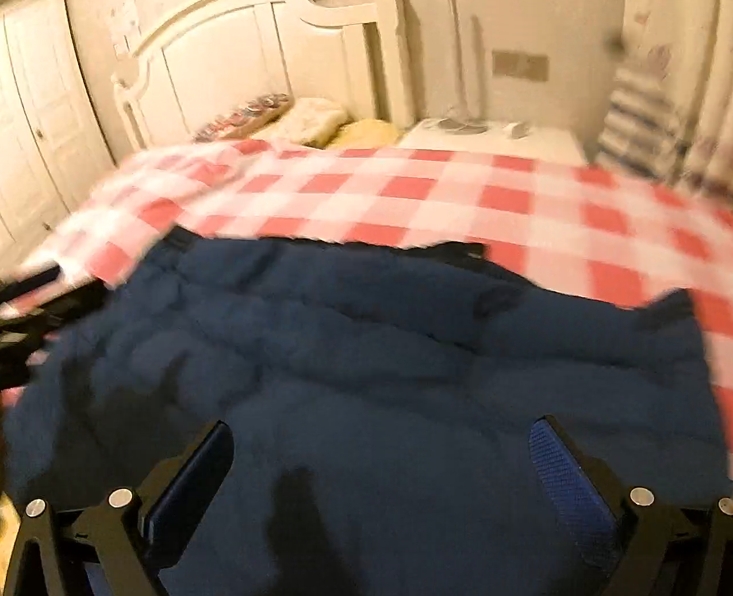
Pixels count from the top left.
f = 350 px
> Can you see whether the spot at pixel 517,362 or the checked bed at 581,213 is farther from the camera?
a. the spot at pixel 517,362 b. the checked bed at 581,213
b. the checked bed at 581,213
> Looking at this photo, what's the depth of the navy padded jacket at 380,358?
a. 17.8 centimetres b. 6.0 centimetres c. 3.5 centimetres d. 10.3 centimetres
a. 17.8 centimetres
